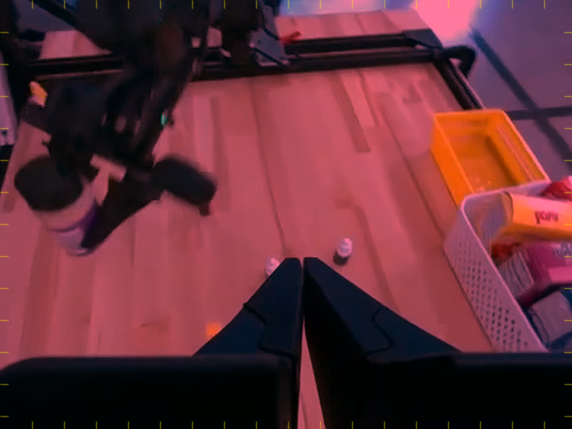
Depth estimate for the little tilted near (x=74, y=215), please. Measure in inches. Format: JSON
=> {"value_in": 12.3}
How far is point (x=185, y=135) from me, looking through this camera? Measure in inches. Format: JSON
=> {"value_in": 23.7}
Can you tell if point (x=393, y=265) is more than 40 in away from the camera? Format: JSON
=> {"value": false}
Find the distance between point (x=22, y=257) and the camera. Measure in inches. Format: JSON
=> {"value_in": 18.6}
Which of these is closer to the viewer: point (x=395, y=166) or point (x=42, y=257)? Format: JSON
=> {"value": "point (x=42, y=257)"}
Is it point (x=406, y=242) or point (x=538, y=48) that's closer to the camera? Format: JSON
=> {"value": "point (x=406, y=242)"}
